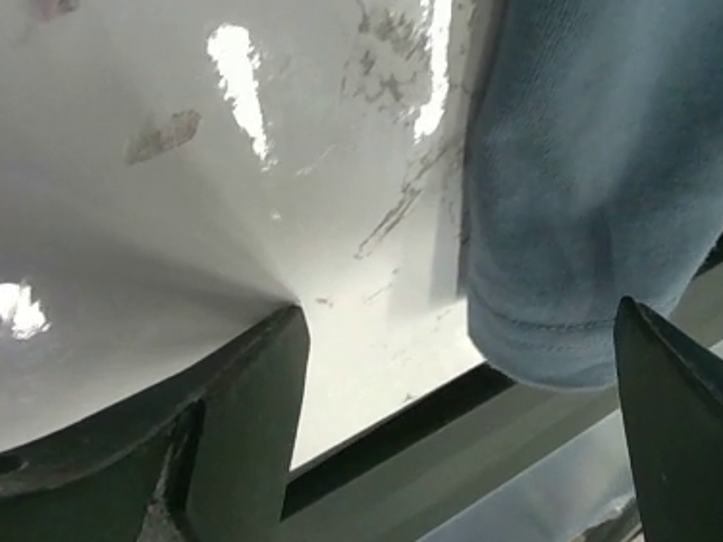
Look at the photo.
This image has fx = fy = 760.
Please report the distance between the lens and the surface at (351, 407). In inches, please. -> 8.2 inches
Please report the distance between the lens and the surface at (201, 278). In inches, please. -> 5.1 inches
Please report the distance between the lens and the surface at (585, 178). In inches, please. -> 5.6 inches
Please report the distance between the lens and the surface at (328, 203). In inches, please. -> 5.2 inches
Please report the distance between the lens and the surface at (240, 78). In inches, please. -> 4.0 inches
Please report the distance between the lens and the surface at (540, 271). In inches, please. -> 6.3 inches
